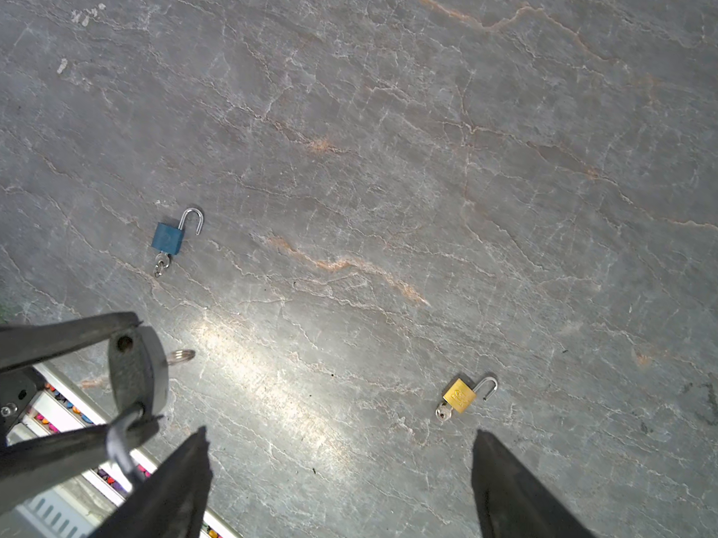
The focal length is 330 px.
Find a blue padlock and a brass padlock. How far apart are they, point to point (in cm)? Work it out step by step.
Blue padlock: pixel (167, 240), depth: about 33.3 cm
Brass padlock: pixel (459, 397), depth: about 33.1 cm
Difference across the image: about 32.4 cm
Depth difference = 33.3 - 33.1 = 0.2 cm
Total distance = sqrt(difference across the image^2 + depth difference^2) = sqrt(32.4^2 + 0.2^2) = 32.4 cm
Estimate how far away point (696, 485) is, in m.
0.340
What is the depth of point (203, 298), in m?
0.343
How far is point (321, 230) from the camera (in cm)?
33.9
